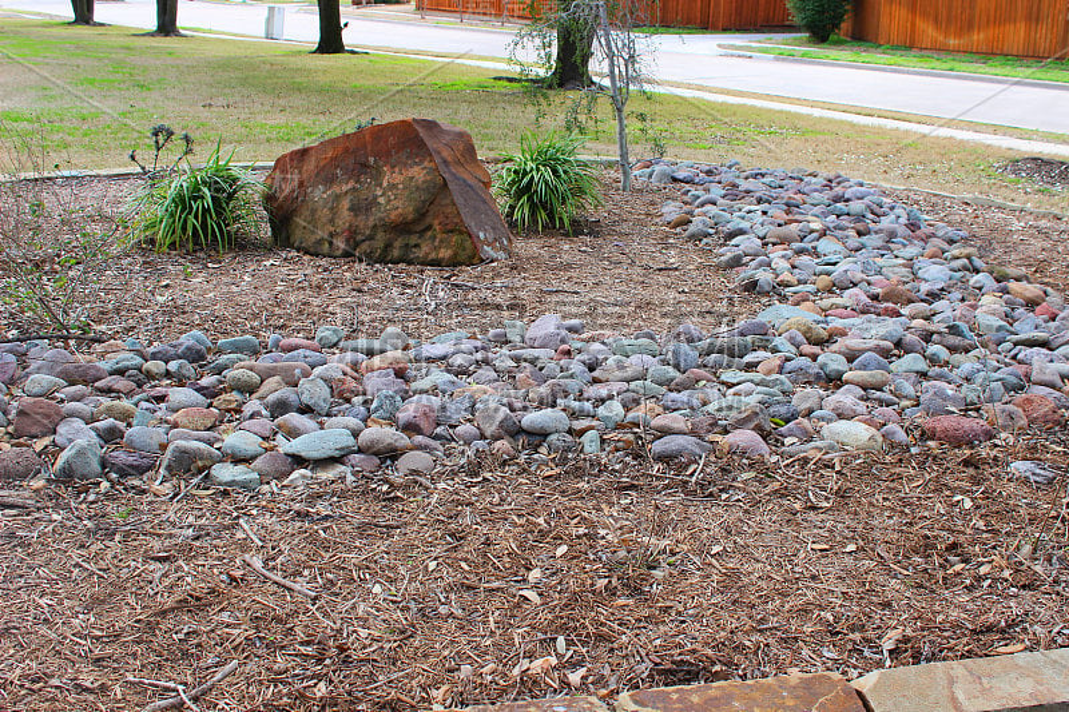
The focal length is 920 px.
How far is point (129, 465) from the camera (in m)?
3.256
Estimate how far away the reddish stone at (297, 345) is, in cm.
443.0
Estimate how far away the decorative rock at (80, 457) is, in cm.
318.8
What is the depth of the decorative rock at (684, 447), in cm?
347.5
